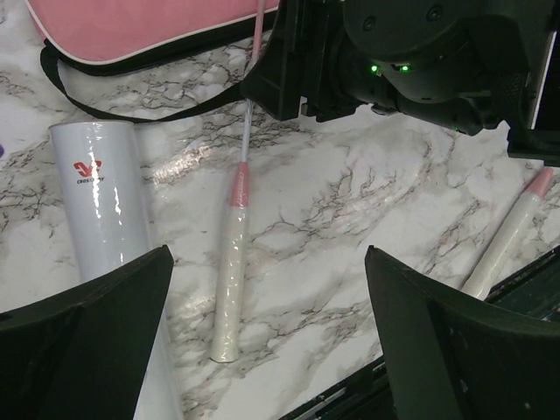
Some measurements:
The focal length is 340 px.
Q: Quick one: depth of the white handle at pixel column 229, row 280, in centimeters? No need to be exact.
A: 35 cm
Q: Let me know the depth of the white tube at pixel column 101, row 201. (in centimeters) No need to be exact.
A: 28 cm
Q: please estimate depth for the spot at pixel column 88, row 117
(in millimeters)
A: 323 mm
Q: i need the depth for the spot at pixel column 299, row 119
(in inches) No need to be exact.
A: 14 in
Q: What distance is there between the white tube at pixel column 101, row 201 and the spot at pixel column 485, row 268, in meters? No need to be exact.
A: 0.44 m
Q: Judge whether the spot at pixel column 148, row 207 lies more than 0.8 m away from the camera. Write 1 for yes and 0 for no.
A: 0
